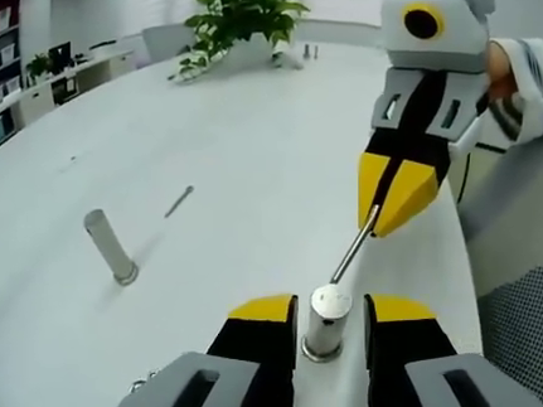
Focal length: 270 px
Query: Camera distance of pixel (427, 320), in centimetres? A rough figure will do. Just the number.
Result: 8
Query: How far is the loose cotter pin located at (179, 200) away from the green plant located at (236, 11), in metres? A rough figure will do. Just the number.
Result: 0.71
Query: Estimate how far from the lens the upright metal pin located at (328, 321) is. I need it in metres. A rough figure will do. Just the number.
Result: 0.12
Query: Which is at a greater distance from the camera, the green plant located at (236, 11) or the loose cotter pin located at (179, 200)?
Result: green plant
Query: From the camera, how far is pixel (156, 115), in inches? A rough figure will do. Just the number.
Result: 20
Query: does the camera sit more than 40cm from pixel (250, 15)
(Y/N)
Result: Y
